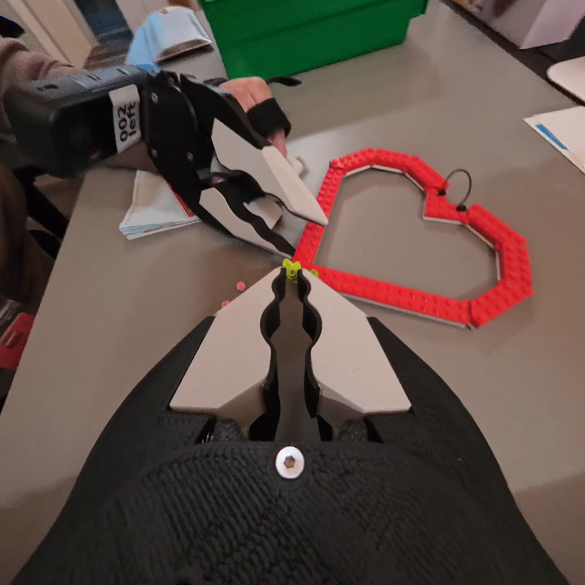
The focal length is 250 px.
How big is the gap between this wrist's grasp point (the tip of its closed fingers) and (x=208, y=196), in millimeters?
109

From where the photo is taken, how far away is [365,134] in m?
0.28

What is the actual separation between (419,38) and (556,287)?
418 mm

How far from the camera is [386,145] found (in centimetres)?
26.8

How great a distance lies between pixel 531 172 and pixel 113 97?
34.0cm

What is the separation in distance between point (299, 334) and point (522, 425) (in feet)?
0.47

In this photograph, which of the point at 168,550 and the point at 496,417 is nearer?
the point at 168,550

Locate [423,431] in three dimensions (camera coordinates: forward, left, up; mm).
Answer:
(59, -31, -33)

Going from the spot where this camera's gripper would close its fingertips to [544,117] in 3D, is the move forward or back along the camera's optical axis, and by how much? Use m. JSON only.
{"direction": "forward", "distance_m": 0.100}

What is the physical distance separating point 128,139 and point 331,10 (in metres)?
0.33

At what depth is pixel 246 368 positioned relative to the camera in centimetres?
7.5

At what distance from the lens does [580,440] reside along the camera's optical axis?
0.14 m

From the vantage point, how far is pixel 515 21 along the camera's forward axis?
1.028ft

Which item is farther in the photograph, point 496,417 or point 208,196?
point 208,196

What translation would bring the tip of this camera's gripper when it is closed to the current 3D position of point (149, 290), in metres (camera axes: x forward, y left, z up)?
(0.068, 0.129, -0.012)

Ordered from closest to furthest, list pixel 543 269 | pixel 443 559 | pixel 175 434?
pixel 443 559 < pixel 175 434 < pixel 543 269

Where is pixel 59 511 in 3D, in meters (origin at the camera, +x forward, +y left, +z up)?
(0.153, 0.145, -0.137)

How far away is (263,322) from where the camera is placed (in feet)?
0.31

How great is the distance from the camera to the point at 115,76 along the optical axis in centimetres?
16.3

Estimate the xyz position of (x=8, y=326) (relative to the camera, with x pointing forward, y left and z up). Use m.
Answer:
(0.234, 0.270, -0.032)

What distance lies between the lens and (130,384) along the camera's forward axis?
0.18 m

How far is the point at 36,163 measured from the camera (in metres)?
0.14

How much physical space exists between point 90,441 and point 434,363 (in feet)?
0.79

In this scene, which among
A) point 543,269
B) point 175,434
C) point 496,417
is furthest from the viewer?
point 543,269

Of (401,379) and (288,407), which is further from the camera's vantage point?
(288,407)

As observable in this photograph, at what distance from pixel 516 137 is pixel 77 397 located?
45.8cm

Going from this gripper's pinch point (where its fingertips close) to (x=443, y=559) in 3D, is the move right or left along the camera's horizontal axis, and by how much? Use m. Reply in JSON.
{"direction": "right", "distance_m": 0.024}
